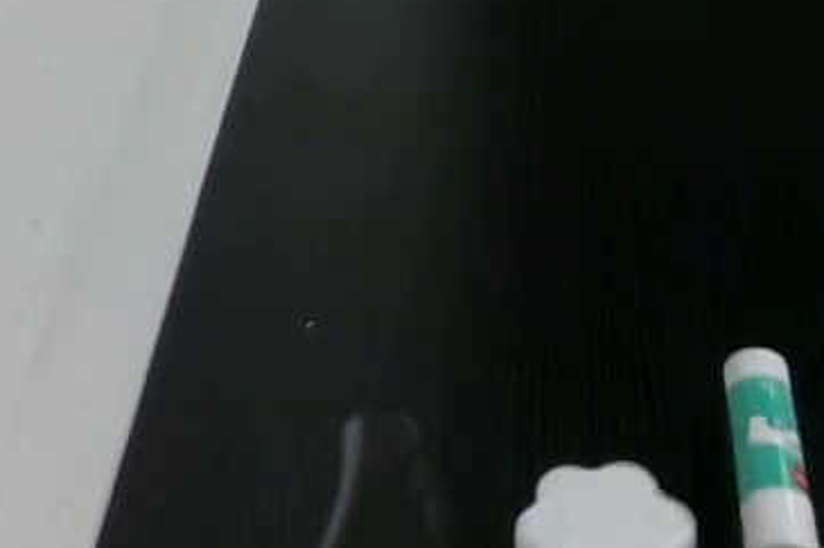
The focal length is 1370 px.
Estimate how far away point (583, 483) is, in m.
0.261
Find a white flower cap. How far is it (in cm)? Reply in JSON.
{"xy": [608, 542], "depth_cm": 25.4}
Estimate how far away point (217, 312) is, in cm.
52.4
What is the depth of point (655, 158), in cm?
55.1
